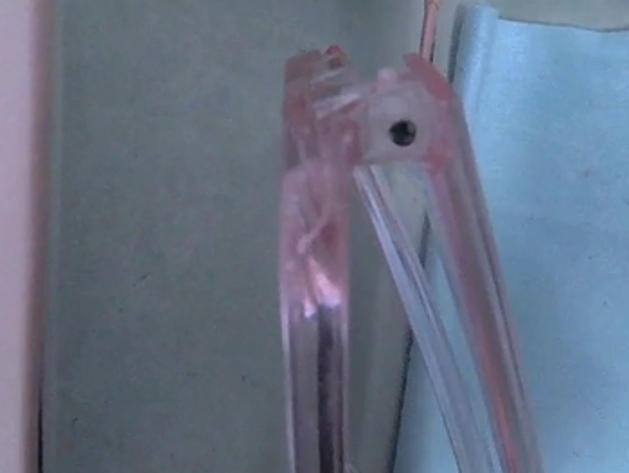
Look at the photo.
Input: Does the camera see the spot at <401, 403> from a shorter distance than the spot at <9, 98>? Yes or no?
Output: no
Input: In this picture, how far from the camera is the spot at <60, 256>?
Output: 8.2 cm
Input: Depth to the spot at <187, 72>, please.
Output: 9.5 cm
Input: What is the depth value of the spot at <56, 356>?
Output: 8.2 cm
Input: Who's farther from the camera here, the spot at <522, 195> or the spot at <126, 452>?
Output: the spot at <522, 195>
Input: The spot at <401, 403> to the spot at <522, 195>, how far?
Output: 4.5 cm
Input: Straight-line distance, the spot at <9, 98> to the spot at <56, 356>?
Output: 2.9 cm
